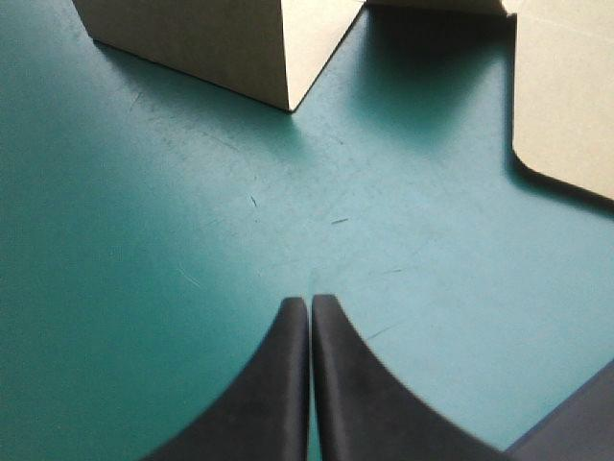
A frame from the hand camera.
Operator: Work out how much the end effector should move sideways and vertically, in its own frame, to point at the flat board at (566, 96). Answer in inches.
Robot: Right: 5.9 inches; up: 1.3 inches
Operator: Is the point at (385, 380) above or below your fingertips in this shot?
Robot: Below
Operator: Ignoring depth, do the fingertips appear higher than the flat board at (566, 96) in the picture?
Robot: Nope
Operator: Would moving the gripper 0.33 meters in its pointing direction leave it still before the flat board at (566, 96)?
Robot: Nope
